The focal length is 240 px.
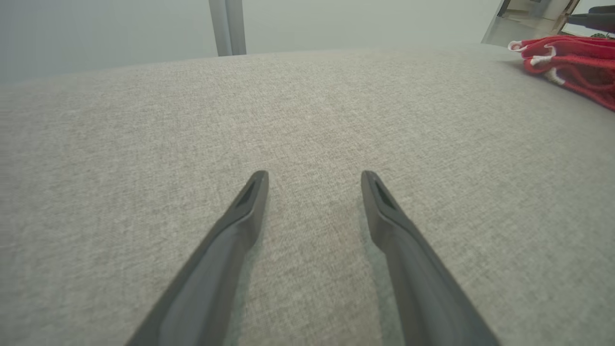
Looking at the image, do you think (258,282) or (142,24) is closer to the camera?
(258,282)

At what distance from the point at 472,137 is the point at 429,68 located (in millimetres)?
137

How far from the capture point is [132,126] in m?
0.14

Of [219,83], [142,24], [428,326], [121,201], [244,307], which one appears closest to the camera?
[428,326]

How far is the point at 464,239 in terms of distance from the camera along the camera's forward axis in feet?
0.33

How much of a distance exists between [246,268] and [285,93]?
0.445 feet

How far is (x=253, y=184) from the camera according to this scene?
95mm

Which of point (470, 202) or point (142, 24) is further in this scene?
point (142, 24)

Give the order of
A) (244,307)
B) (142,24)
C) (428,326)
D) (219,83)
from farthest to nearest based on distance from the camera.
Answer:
(142,24) → (219,83) → (244,307) → (428,326)

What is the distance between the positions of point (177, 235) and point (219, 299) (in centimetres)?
4.3

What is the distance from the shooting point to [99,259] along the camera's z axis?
0.270ft

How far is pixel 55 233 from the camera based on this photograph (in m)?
0.09

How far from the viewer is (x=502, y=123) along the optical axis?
6.95 inches

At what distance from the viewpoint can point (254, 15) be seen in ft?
1.77

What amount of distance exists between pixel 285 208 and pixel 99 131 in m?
0.12

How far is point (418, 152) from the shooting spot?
140 mm

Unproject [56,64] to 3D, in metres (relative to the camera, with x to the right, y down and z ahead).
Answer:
(-0.483, -0.193, 0.423)

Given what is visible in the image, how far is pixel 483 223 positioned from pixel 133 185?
0.17 m

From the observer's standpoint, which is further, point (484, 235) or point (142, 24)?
point (142, 24)

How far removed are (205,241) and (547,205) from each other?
0.17 m

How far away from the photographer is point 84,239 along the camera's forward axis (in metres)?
0.09

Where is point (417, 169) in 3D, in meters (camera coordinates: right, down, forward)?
(0.061, 0.003, 0.130)

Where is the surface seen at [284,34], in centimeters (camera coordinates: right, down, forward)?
(-5.8, -33.4, 59.4)
